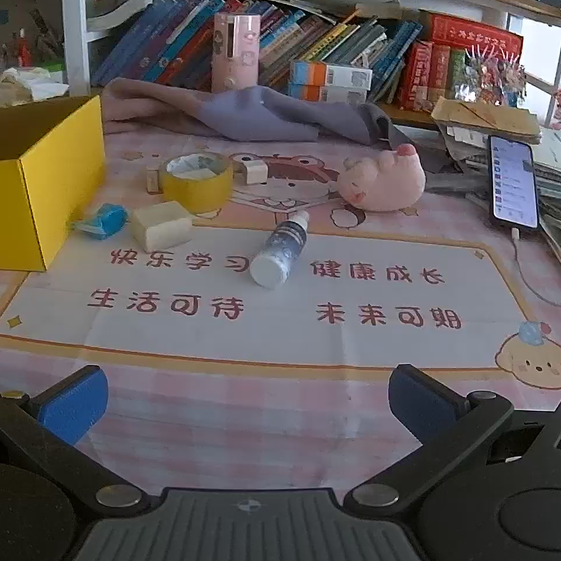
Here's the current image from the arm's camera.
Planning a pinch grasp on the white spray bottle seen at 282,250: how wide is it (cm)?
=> 3.3 cm
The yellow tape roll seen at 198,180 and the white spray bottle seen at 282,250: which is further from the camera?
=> The yellow tape roll
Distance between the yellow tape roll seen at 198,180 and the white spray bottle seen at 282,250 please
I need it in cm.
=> 14.6 cm
